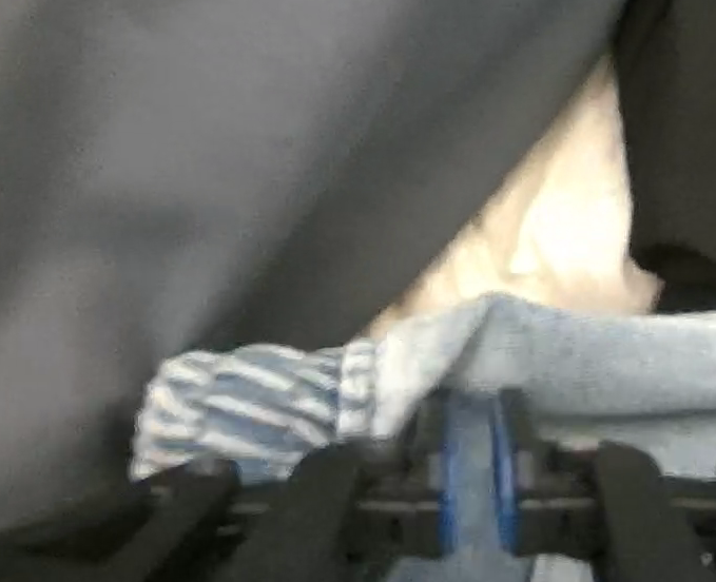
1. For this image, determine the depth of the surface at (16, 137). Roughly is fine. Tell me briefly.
The surface at (16, 137) sits about 0.13 m away.
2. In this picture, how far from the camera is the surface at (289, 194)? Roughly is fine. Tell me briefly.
0.17 m, roughly.
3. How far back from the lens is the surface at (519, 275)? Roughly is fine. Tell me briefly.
About 0.21 m from the camera.
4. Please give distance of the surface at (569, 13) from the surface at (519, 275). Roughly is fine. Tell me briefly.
Around 0.07 m, point to point.
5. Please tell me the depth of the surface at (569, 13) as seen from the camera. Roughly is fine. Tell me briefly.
I'd say 0.19 m.
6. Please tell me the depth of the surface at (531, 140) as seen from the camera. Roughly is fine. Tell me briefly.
I'd say 0.21 m.
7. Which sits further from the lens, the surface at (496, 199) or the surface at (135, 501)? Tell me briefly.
The surface at (496, 199) lies farther out.
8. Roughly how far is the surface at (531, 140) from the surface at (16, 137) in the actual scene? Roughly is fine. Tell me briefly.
approx 0.13 m
